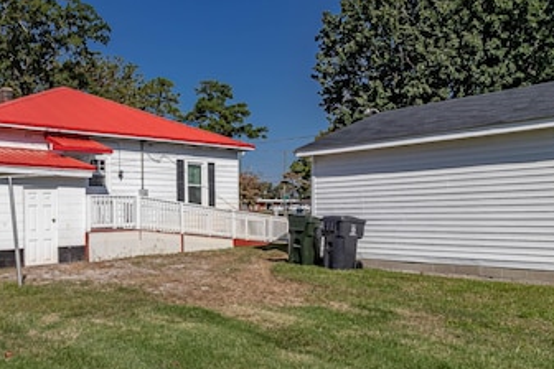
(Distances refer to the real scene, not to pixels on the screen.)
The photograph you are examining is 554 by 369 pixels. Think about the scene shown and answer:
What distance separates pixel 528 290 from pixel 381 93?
1958 cm

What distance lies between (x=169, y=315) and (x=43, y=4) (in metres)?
33.4

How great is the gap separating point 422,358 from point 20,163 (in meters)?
9.54

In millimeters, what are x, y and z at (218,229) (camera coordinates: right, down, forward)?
(-1860, 1415, 15838)

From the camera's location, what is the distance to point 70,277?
9.78m

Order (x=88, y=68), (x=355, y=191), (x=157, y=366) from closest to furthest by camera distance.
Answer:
(x=157, y=366), (x=355, y=191), (x=88, y=68)

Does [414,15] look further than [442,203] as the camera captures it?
Yes

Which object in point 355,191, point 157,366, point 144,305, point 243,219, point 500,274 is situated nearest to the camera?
point 157,366

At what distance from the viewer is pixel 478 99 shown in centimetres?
1391

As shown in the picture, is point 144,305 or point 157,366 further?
point 144,305

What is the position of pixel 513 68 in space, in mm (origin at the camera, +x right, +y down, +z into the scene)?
(10566, -5266, 26473)

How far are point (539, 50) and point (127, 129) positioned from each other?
65.6 ft

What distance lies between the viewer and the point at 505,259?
10663mm

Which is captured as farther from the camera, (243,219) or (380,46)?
(380,46)

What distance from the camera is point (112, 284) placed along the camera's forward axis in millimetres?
9084

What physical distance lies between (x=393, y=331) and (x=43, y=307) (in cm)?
475

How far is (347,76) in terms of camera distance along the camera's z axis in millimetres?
29764

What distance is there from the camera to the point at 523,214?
1053 centimetres

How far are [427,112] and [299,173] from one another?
26674mm

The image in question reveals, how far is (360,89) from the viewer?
29.0m

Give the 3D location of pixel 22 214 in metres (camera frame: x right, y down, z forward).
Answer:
(-5.98, 0.71, 11.26)

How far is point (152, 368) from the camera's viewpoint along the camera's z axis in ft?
14.8

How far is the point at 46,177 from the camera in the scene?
11660 millimetres
